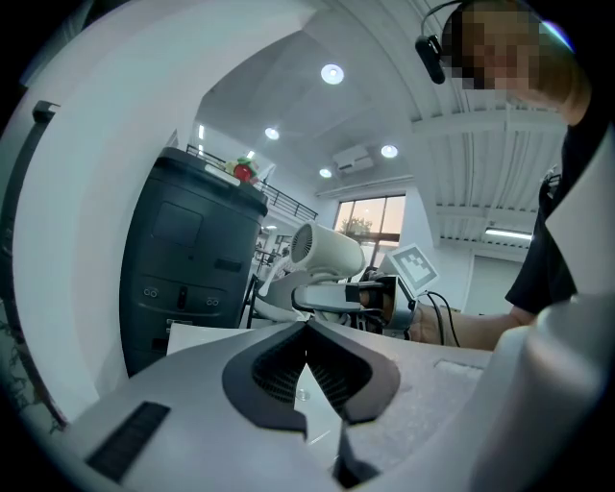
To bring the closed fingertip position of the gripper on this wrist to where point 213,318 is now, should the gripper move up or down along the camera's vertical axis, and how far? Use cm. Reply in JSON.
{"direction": "down", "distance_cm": 25.4}

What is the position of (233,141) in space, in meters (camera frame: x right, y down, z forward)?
(-2.860, -4.041, 4.496)

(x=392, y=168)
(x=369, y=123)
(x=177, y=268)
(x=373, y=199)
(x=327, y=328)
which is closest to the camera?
(x=327, y=328)

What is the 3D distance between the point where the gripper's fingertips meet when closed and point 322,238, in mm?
100

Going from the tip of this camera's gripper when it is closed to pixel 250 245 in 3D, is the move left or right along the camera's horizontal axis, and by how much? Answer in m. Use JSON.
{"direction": "left", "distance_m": 0.265}

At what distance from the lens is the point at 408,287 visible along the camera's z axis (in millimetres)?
153

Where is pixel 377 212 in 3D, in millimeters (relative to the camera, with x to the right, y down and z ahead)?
(2758, -1339, 5340)

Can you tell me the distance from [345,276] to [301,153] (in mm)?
6077

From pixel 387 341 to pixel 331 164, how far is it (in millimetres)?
6250

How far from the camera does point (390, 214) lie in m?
4.91

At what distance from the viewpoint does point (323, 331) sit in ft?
0.29

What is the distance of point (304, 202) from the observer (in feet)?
22.07

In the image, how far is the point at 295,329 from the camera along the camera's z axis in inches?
3.67

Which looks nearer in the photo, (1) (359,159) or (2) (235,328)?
(2) (235,328)

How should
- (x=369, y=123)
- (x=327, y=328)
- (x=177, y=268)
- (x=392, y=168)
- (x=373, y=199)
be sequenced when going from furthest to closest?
(x=373, y=199), (x=392, y=168), (x=369, y=123), (x=177, y=268), (x=327, y=328)

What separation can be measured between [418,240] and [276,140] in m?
5.90

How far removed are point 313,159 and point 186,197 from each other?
585.3cm

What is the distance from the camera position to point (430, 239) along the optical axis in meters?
3.46

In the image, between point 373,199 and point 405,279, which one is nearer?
point 405,279

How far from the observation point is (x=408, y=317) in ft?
0.47

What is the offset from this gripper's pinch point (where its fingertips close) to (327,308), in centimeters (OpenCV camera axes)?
(1.4, 1.7, 4.5)

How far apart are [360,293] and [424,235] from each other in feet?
16.04

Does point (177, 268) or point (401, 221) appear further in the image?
point (401, 221)

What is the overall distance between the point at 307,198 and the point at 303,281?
649.0 cm

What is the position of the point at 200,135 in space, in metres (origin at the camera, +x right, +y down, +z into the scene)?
(-3.940, -4.082, 3.823)

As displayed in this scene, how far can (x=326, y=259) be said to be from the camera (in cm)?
19.1

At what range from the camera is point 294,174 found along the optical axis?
609.9cm
